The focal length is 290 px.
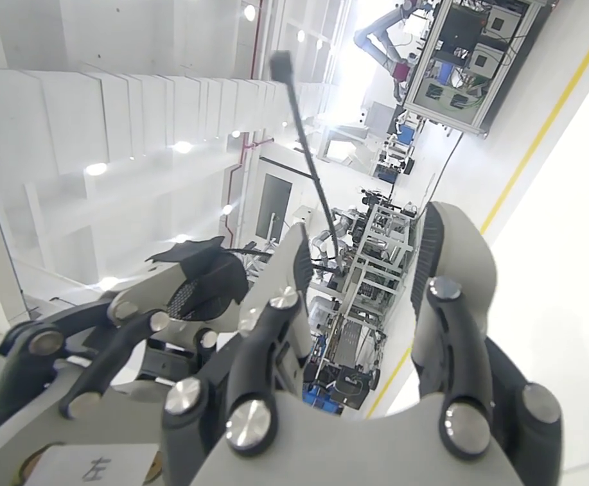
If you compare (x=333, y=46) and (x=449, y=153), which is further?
(x=333, y=46)

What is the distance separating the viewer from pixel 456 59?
2644 mm

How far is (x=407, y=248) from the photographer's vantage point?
3.927m

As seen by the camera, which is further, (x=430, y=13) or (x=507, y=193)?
(x=430, y=13)

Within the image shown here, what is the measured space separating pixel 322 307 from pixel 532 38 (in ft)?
14.426

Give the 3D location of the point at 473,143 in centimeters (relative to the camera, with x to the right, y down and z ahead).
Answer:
(208.3, -116.6, 288.6)

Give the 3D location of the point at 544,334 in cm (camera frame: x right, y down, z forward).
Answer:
(23.3, 8.7, 22.7)

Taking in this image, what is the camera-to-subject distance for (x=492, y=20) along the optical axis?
209.7cm

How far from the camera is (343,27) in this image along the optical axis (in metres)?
6.800

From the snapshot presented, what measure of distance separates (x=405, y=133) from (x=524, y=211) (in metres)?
7.036

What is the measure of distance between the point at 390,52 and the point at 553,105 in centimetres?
208.5

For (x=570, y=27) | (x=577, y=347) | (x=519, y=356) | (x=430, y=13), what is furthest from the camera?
(x=430, y=13)

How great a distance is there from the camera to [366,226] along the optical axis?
4369mm

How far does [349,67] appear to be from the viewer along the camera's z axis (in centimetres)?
685.9

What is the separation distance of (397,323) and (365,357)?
1.282m

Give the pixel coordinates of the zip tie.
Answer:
(309, 160)

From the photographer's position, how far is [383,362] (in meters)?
3.675

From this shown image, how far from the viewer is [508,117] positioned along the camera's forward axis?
211.4cm
